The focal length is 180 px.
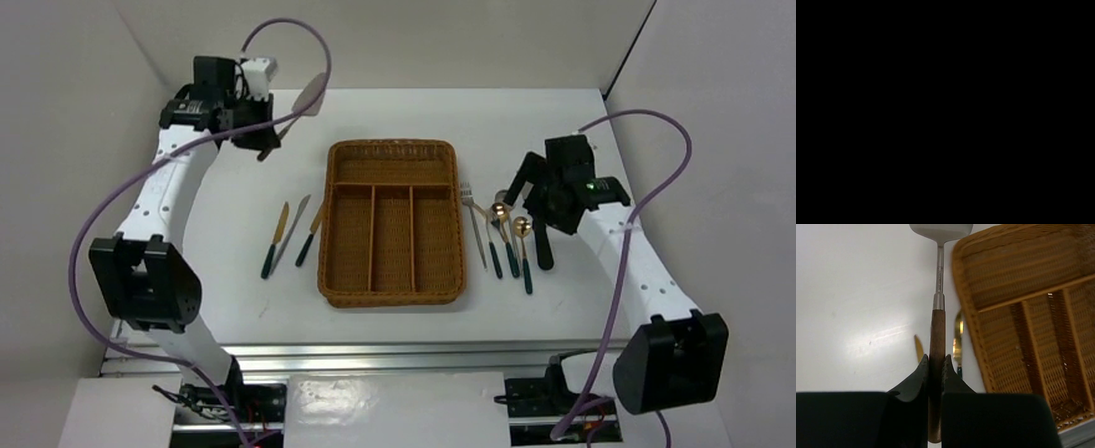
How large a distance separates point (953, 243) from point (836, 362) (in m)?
0.316

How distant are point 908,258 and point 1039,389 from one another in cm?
36.1

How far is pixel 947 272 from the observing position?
0.353 metres

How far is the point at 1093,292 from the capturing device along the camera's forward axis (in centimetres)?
37.7

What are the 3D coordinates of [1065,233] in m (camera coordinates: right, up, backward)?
(0.242, 0.210, -0.367)

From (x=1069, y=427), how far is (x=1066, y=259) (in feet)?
1.115

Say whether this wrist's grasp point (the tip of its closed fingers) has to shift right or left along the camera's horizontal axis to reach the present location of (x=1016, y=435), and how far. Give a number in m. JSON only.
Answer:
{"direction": "right", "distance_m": 0.018}

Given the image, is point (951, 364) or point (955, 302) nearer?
point (951, 364)

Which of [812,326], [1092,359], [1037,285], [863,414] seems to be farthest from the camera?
[1092,359]

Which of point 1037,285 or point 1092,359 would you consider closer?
point 1037,285

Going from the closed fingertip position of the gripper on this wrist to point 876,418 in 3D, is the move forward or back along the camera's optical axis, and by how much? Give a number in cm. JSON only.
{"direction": "back", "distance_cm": 11.7}

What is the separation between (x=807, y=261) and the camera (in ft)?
1.047

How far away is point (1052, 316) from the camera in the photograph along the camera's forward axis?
15.09 inches

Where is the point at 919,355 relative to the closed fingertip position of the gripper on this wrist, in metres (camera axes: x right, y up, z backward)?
(-0.045, -0.019, -0.211)

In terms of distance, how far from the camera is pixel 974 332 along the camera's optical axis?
315 mm

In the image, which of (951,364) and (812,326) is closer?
(951,364)

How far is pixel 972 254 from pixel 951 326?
0.142 metres

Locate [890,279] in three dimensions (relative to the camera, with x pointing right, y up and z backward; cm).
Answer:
(-10.2, 10.9, -34.1)

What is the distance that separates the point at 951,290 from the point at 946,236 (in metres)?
0.185

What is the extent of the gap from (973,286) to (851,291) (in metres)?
0.228

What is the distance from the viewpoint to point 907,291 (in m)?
0.348

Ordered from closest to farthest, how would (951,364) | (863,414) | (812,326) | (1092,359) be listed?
(863,414) < (951,364) < (812,326) < (1092,359)

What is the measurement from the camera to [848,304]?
1.101ft

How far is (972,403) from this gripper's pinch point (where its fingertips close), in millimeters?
117

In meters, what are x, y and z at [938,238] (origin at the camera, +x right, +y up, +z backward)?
(-0.007, 0.096, -0.175)

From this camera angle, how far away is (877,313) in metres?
0.344

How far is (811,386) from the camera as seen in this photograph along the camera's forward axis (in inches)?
13.43
